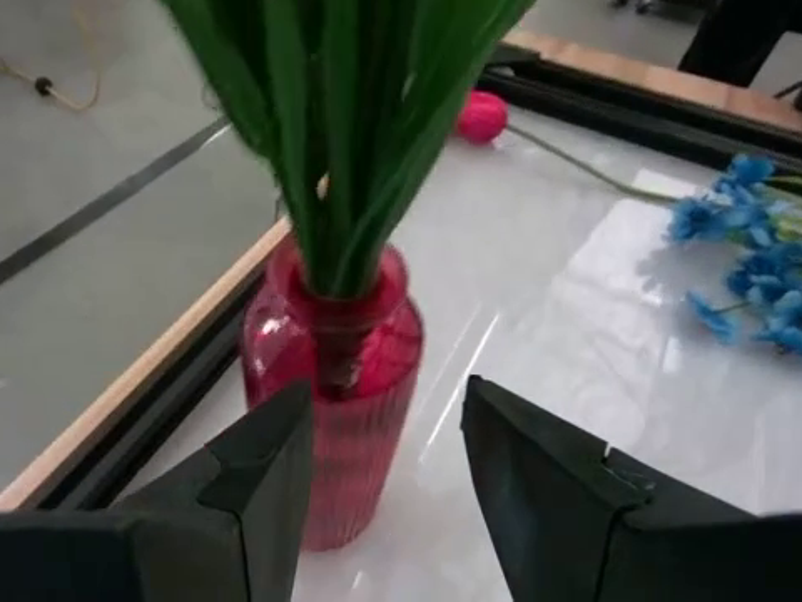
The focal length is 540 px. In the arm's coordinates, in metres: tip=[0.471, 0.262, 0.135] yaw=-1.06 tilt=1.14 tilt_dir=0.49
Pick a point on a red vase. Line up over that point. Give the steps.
Red vase: at (329, 393)
Spot straight below the gripper: below the image
Error right in the image ~ -0.012 m
Error up in the image ~ 0.013 m
Image right, in the arm's axes = (cos(yaw), sin(yaw)) = (cos(-1.06), sin(-1.06)) = (0.489, -0.872)
Image up, in the arm's axes = (-sin(yaw), cos(yaw)) = (0.872, 0.489)
Move = error right * image right + error up * image up = -0.012 * (0.489, -0.872) + 0.013 * (0.872, 0.489) = (0.005, 0.017) m
Target = tip + move = (0.471, 0.262) + (0.005, 0.017) = (0.476, 0.279) m
Distance to move = sqrt(0.005**2 + 0.017**2) = 0.018 m
Already lined up (within 0.02 m)? 0.018 < 0.02, so yes
